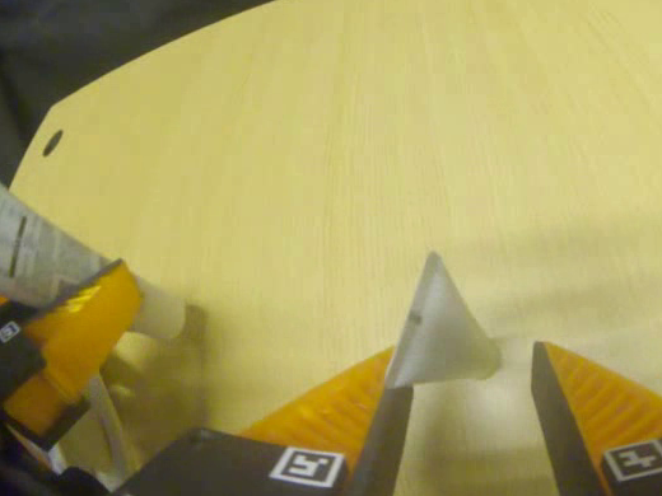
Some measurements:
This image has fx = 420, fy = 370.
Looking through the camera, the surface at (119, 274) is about 18.6 centimetres away.
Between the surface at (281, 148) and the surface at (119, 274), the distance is 15.6 centimetres.
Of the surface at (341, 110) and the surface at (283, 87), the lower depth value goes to the surface at (341, 110).
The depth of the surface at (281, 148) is 28.8 centimetres.
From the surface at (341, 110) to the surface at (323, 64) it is 7.4 centimetres.
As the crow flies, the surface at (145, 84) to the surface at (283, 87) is 24.9 centimetres.
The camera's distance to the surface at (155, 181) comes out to 33.7 centimetres.
